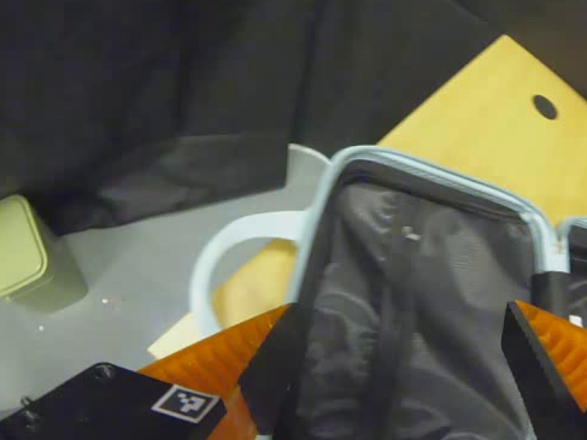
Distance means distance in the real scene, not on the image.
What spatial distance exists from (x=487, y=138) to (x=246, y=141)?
2.268 ft

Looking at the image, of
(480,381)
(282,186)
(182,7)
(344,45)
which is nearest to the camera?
(480,381)

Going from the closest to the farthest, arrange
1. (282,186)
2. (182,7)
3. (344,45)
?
(182,7) → (344,45) → (282,186)

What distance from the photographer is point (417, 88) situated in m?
0.825

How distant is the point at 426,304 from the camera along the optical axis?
29.0 cm

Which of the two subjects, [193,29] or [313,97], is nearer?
[193,29]

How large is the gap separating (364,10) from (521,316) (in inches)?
33.48

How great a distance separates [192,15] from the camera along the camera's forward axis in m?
0.588

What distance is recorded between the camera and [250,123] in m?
0.961

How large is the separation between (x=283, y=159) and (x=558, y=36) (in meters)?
0.836

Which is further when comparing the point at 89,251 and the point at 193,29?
the point at 89,251

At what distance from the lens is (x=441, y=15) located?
2.008 feet

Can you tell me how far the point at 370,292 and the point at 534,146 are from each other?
1.262 ft

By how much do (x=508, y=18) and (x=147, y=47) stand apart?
2.165 ft

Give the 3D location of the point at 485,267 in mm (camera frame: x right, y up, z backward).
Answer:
(164, -52, -307)

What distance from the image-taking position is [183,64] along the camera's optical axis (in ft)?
2.277

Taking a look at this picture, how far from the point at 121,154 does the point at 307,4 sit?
1.840 ft

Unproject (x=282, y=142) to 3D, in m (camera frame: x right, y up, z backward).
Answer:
(-0.035, 0.245, -1.080)

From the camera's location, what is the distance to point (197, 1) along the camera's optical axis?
0.564 metres

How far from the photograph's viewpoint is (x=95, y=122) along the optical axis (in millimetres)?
680

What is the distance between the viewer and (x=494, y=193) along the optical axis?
0.317m

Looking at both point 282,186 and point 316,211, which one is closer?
point 316,211

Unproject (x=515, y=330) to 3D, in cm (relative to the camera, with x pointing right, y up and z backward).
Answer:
(7.6, -5.0, -11.9)
